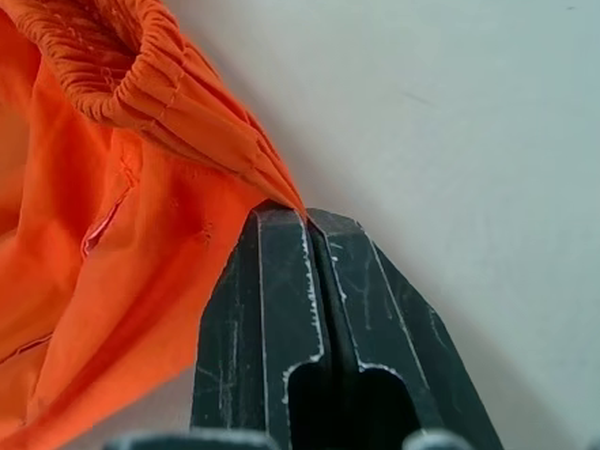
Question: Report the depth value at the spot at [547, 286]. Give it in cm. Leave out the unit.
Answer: 12.9

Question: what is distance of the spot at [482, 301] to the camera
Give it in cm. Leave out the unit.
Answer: 13.1

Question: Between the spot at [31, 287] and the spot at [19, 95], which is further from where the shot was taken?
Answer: spot at [19, 95]

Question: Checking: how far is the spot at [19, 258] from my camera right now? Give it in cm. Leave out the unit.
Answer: 15.8

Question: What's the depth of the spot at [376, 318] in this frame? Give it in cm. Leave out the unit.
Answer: 6.5

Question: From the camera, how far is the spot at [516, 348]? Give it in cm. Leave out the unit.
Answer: 12.4

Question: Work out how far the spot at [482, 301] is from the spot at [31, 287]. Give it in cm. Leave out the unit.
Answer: 12.5

